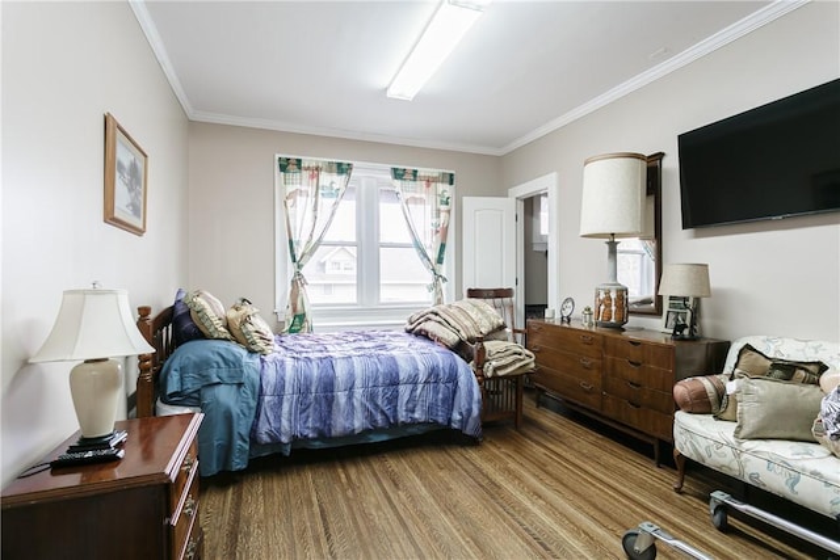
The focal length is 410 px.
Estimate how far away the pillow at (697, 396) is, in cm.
219.7
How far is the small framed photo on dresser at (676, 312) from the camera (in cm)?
275.4
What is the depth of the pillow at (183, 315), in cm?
253.9
